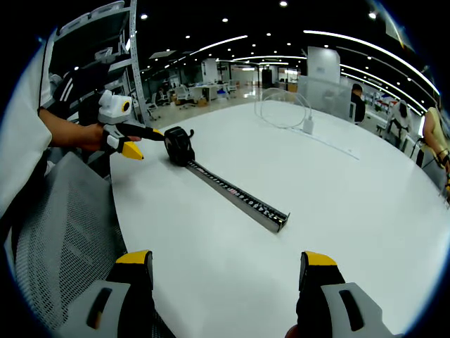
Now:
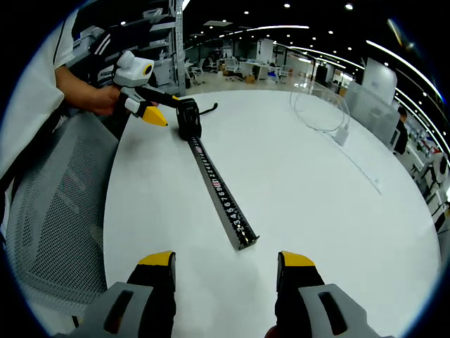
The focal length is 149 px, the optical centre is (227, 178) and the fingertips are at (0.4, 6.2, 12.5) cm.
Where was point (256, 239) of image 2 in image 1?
[287, 217]
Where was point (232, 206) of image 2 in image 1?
[255, 202]
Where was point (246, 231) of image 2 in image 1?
[276, 215]
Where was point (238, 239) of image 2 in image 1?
[274, 224]
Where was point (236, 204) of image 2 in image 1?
[258, 199]
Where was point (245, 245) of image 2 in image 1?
[282, 225]
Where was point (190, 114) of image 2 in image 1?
[183, 140]
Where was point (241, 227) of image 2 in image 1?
[271, 214]
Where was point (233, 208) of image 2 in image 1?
[256, 203]
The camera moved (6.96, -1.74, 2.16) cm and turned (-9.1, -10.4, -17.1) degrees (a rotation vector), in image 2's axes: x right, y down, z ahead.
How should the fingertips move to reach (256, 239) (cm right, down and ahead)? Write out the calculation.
In image 1: (287, 217)
Lens distortion: small
Without the rotation = (287, 217) rotated by (9.1, 10.4, 17.1) degrees = (306, 216)
Disparity in x = 306 - 256 = 50 px
Pixels from centre = 306 - 227 = 79 px
Depth = (focal length * move right - pixels from centre * move ahead) / disparity = (149 * 6.96 - 79 * 2.16) / 50 = (1037.04 - 170.64) / 50 = 866.4 / 50 = 17.3 cm
Right of the camera ≈ 3.7 cm
Down from the camera ≈ 7.6 cm
From the fingertips = (right, down, depth) - fingertips = (3.7, 7.6, 17.3) - (0.4, 6.2, 12.5) = (3.3, 1.4, 4.8) cm
Between the fingers? no
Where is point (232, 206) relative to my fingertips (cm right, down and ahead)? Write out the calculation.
In image 1: (255, 202)
Lens distortion: small
Without the rotation = (255, 202) rotated by (9.1, 10.4, 17.1) degrees = (278, 190)
Disparity in x = 278 - 232 = 46 px
Pixels from centre = 278 - 227 = 51 px
Depth = (focal length * move right - pixels from centre * move ahead) / disparity = (149 * 6.96 - 51 * 2.16) / 46 = (1037.04 - 110.16) / 46 = 926.88 / 46 = 20.1 cm
Right of the camera = (x - centre x) * depth / focal length = (232 - 227) * 20.1 / 149 = 0.7 cm
Down from the camera = (y - centre y) * depth / focal length = (206 - 178) * 20.1 / 149 = 3.8 cm
From the fingertips = (right, down, depth) - fingertips = (0.7, 3.8, 20.1) - (0.4, 6.2, 12.5) = (0.3, -2.4, 7.6) cm
Between the fingers? no
